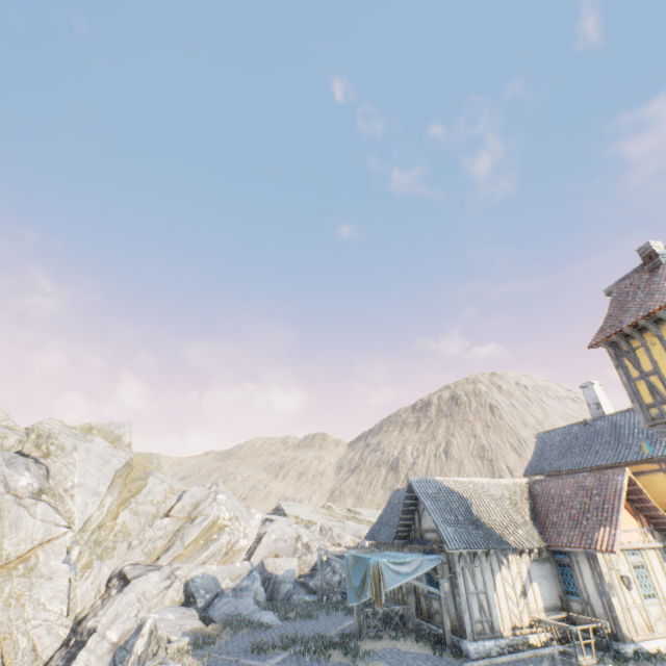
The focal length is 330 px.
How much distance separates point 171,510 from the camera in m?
25.2

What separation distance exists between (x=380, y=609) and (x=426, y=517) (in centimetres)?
509

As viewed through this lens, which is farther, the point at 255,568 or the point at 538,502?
the point at 255,568

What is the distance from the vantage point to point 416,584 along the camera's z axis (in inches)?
543

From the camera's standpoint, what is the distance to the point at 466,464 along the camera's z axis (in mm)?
75250

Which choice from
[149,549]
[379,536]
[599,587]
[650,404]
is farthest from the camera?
[149,549]

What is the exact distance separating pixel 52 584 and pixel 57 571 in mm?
586

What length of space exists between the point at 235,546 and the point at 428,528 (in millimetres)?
14963

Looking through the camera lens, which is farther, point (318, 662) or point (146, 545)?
point (146, 545)

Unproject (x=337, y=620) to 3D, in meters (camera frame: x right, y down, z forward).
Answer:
(0.24, 14.95, 17.30)

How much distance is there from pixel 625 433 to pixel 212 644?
76.6 feet

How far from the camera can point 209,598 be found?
18922mm

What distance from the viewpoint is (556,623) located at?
1245 cm

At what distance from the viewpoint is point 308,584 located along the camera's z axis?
22469mm

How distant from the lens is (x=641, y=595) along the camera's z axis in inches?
528

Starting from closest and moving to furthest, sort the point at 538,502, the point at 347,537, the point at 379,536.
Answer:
the point at 538,502, the point at 379,536, the point at 347,537

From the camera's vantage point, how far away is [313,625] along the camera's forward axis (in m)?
16.5

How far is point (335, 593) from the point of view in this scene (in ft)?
68.5

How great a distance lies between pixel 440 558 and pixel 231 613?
1164 cm

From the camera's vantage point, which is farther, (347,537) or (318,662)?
(347,537)

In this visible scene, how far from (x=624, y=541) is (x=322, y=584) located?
53.5ft

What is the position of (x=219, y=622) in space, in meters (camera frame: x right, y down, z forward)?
(-5.62, 14.29, 16.42)

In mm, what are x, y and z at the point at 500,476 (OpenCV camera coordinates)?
(34232, 29326, 68250)
